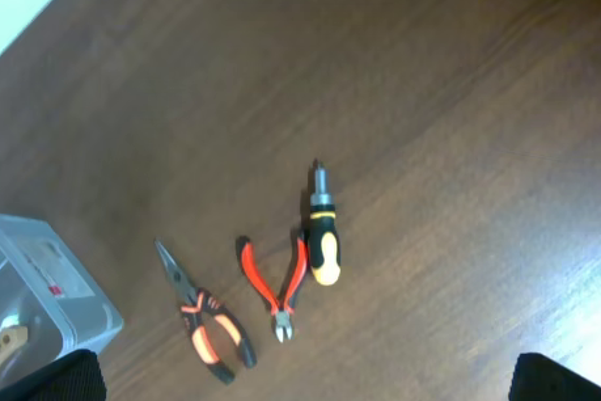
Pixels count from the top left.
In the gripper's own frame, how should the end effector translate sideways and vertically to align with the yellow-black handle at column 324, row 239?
1.4 centimeters to the right / 11.3 centimeters down
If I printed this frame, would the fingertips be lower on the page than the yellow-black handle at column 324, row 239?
Yep
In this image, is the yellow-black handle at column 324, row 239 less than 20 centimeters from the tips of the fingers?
Nope
